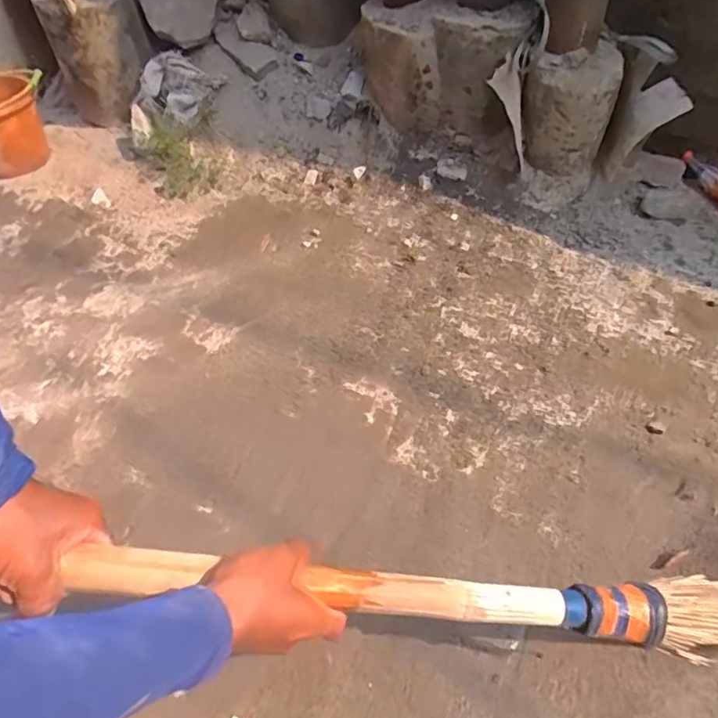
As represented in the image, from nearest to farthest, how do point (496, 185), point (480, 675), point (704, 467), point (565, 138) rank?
point (480, 675)
point (704, 467)
point (565, 138)
point (496, 185)

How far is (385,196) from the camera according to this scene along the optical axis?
4.610 ft

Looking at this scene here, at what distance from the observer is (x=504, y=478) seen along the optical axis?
931mm

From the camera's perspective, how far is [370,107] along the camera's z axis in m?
1.431

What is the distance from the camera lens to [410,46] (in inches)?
48.45

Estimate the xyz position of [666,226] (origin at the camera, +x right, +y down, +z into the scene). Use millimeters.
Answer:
(784, -339, 1293)

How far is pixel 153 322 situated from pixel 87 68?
2.537 ft

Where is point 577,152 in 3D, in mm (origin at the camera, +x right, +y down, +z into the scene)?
(538, -509, 1252)

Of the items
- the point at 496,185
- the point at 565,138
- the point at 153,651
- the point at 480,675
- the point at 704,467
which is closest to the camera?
the point at 153,651

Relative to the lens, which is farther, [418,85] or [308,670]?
[418,85]

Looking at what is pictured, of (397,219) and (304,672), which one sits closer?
(304,672)

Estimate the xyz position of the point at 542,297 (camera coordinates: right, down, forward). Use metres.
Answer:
(0.415, -0.141, 1.180)

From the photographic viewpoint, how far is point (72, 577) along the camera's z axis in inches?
16.88

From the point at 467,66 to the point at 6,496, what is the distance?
4.007ft

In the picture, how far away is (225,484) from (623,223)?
3.720 feet

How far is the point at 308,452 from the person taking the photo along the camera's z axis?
0.986 m

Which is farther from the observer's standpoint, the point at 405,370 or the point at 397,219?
the point at 397,219

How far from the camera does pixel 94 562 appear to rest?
1.433 feet

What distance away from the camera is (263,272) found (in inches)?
49.43

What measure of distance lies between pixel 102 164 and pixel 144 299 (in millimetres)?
592

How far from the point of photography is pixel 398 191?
1.397 meters

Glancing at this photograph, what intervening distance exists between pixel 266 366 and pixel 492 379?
44.4 centimetres

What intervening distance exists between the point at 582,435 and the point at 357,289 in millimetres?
562
